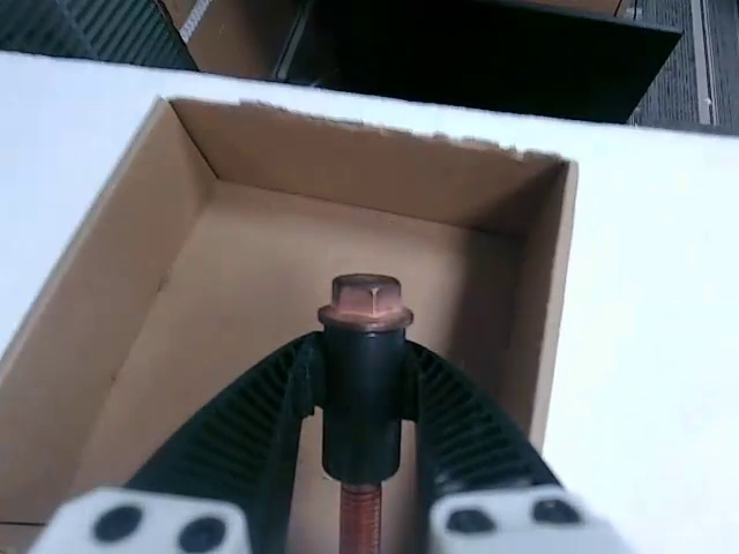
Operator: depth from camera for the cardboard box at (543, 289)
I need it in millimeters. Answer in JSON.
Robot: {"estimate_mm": 171}
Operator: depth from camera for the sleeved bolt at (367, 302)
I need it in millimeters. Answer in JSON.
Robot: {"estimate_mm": 119}
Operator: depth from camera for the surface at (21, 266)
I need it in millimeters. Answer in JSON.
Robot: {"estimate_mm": 244}
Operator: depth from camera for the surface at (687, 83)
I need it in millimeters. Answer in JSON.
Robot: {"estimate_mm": 1270}
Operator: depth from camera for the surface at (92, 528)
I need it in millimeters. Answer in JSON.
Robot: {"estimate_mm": 70}
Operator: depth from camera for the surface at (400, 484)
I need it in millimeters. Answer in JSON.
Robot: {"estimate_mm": 183}
